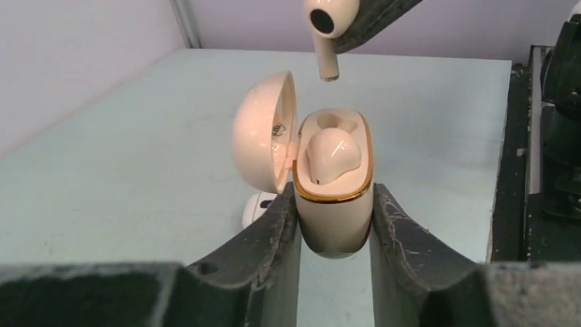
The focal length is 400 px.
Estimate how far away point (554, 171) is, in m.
0.413
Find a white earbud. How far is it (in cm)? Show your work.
Pixel: (333, 150)
Edge pixels: (308, 164), (355, 141)
Size in the image = sqrt((355 - 308)**2 + (164 - 141)**2) = 52 px
Real size ~ 1.4 cm
Distance = focal length * real size / size in the image = 400 * 1.4 / 52 = 10.8 cm
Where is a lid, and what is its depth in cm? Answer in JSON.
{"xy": [265, 120], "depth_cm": 10.3}
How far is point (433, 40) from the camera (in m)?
0.740
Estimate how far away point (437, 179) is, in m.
0.448
